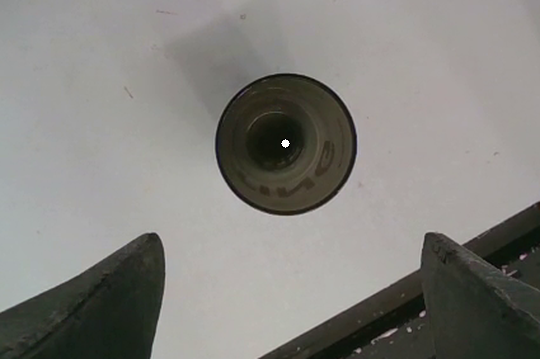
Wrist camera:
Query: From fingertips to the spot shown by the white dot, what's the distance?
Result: about 28.7 centimeters
